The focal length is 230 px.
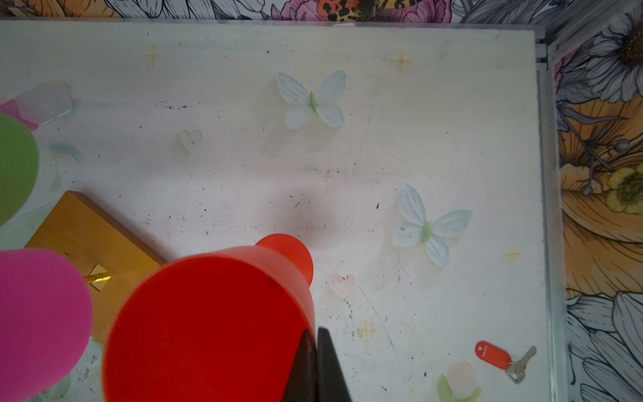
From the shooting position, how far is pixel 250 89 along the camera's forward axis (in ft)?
1.10

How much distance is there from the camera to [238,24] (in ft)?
1.12

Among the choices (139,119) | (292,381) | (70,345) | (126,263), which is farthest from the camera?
(139,119)

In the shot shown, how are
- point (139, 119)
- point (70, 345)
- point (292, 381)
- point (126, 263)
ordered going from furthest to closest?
1. point (139, 119)
2. point (126, 263)
3. point (70, 345)
4. point (292, 381)

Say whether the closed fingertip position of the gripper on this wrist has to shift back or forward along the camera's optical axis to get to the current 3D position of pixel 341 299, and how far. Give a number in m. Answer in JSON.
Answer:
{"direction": "forward", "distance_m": 0.218}

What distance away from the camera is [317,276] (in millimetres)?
315

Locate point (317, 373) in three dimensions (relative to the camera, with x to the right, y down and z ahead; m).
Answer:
(0.001, 0.048, 0.070)

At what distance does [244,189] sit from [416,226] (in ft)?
0.82

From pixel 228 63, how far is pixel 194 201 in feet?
0.65

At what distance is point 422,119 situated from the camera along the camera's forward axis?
330 millimetres

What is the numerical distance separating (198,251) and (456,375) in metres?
0.39

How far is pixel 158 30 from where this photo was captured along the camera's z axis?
341 millimetres

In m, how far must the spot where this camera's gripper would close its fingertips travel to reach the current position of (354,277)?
0.23

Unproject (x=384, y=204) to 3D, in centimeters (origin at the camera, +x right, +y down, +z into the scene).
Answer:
(9.9, -0.7, 32.1)

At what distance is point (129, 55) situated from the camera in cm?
33.9

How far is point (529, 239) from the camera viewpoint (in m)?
0.32

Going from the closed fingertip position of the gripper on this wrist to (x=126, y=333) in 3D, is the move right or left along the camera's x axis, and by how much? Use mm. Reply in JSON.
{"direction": "left", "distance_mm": 78}

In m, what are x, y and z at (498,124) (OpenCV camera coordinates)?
(0.268, -0.118, 0.329)

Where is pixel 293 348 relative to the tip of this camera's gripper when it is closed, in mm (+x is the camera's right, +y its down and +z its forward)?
(-13, 19, 27)

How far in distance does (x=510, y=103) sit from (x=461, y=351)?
340mm

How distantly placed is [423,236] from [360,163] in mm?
131

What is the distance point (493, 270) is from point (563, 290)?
14.9 cm

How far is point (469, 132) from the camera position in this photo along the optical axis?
32.8 cm

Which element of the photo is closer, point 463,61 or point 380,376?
point 380,376

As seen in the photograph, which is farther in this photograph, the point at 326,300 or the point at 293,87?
the point at 293,87

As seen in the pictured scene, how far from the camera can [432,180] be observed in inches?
12.74

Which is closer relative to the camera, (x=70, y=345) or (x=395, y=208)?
(x=70, y=345)
